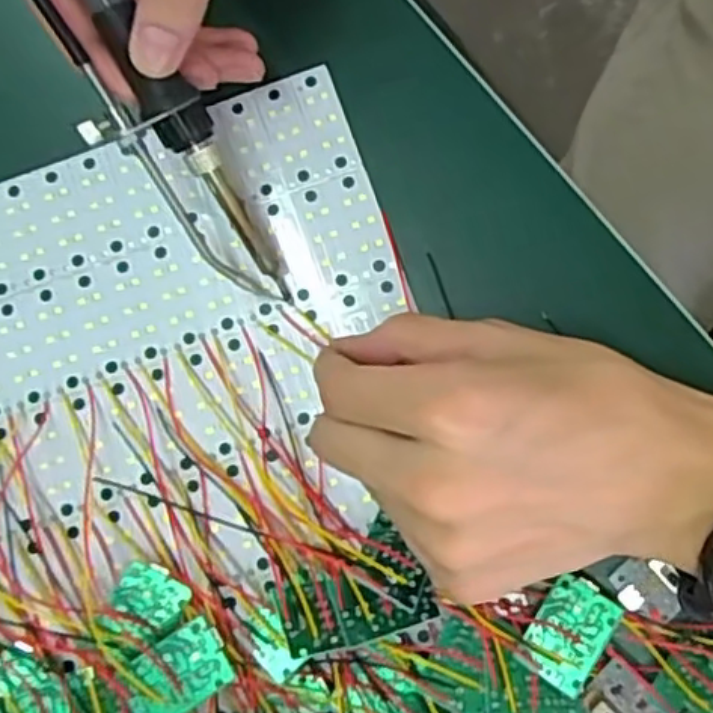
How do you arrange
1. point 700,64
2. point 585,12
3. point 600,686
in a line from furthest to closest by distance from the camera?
point 585,12
point 700,64
point 600,686

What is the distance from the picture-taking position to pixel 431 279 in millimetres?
332

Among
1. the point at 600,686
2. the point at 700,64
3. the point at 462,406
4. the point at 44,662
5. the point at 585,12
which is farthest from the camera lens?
the point at 585,12

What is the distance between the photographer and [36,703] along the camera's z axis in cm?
32.8

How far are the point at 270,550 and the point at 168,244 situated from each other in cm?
12.7

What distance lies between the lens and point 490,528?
0.822 feet

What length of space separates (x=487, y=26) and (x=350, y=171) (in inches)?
33.75

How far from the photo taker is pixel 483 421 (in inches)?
9.38

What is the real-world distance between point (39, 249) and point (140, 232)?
4.1 centimetres

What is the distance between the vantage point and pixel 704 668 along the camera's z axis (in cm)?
29.1

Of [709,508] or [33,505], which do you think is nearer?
[709,508]

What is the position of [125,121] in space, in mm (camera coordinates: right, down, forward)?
(-78, -83, 304)

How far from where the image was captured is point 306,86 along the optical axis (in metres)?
0.347

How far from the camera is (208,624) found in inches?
12.77

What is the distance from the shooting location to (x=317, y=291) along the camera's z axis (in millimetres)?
339

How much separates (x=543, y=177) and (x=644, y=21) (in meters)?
0.271

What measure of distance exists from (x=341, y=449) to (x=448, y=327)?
0.186ft

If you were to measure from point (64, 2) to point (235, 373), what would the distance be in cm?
14.5

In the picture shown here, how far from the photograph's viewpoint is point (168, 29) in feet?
0.955

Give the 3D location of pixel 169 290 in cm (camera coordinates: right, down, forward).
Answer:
(-7.2, -2.8, 35.0)

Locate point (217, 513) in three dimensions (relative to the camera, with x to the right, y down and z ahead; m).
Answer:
(-0.050, 0.058, 0.337)

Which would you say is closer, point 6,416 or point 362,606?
point 362,606
